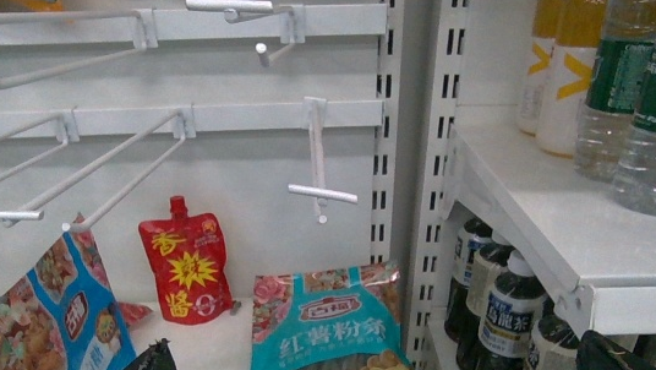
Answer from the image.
1. Width of the red pouch at 185,246 greater than 19 cm? True or false?
false
2. Find the depth of the red pouch at 185,246.
60.3 cm
